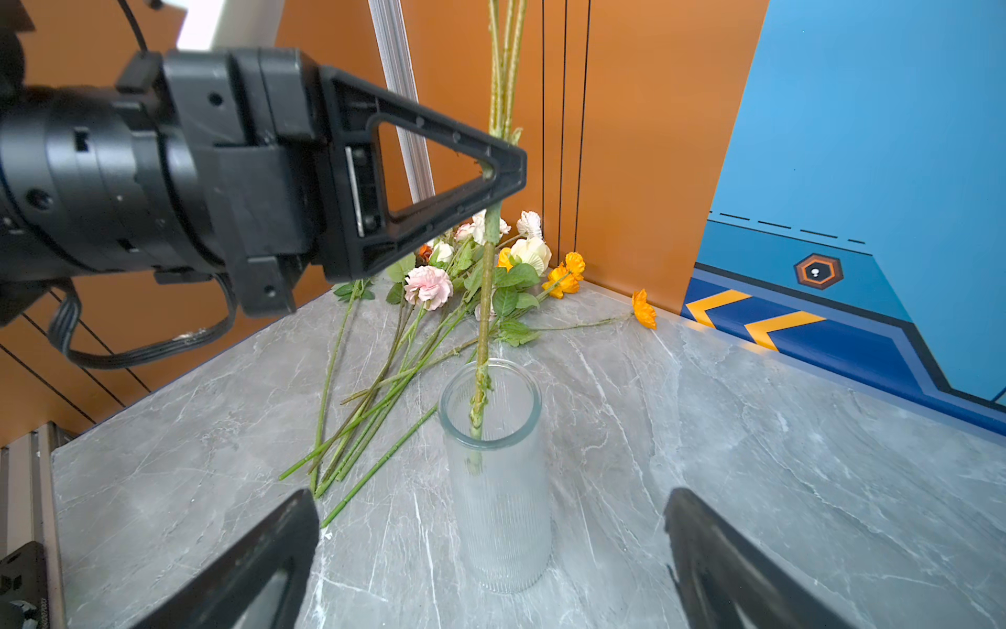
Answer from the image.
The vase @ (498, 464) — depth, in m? 0.216 m.
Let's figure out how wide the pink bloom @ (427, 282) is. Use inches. 3.0 in.
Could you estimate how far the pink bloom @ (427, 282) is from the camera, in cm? 57.1 cm.
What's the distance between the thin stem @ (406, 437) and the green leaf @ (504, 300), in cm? 24.6 cm.
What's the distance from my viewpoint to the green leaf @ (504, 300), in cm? 57.4 cm.
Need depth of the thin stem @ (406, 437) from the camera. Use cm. 44.0 cm.
